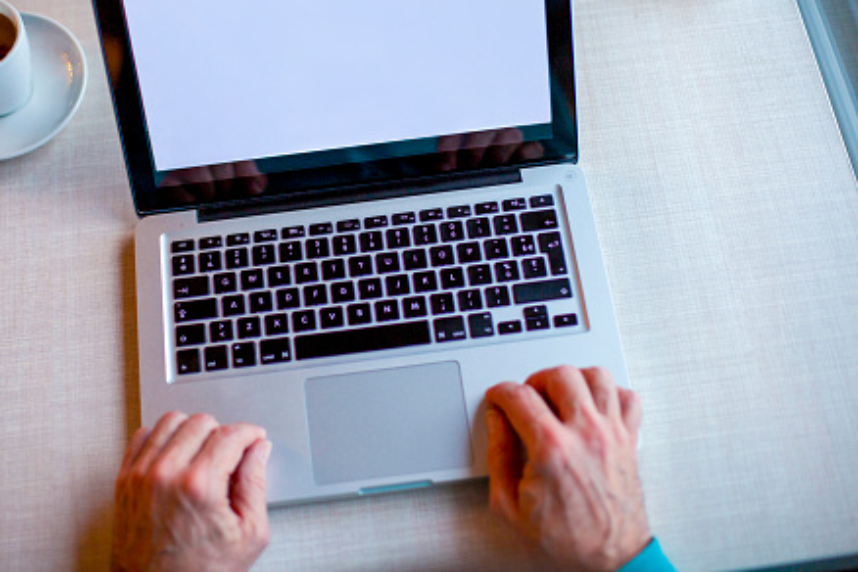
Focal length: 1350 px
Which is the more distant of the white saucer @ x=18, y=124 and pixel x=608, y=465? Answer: the white saucer @ x=18, y=124
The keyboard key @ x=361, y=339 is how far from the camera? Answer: 91.0 centimeters
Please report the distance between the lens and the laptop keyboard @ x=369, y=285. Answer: 92.3 centimeters
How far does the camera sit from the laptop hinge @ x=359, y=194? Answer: 95.5 centimeters
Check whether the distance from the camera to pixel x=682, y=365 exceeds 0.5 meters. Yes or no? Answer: yes
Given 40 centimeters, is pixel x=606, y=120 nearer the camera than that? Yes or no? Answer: no
